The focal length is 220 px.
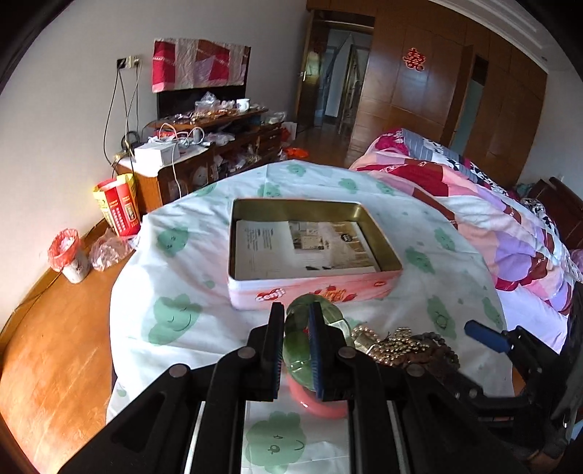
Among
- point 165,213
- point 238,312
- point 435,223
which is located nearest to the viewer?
point 238,312

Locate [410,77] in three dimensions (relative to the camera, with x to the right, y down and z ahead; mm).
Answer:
(1472, -2187, 1889)

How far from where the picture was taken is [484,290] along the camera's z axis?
0.920 feet

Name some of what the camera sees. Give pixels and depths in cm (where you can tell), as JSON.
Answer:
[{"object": "cloth-covered table", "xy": [175, 263], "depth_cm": 23.9}, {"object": "open pink tin", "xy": [314, 288]}]

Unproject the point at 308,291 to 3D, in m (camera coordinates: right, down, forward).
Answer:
(0.014, 0.041, 0.223)

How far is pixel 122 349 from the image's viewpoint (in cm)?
16.0

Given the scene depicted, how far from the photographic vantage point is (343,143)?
3.279 metres

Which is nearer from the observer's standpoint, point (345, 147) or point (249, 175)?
point (249, 175)

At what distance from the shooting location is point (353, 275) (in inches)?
8.69

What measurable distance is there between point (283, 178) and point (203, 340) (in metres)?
0.357

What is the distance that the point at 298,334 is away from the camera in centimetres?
11.3

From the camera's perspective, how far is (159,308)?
19.0 cm

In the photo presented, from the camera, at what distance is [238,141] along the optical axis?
1.416m

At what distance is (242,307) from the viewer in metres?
0.223

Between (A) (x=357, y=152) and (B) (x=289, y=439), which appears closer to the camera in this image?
(B) (x=289, y=439)

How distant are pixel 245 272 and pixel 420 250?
0.955ft

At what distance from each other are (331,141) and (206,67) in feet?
8.352

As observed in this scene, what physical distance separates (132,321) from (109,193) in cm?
111.1
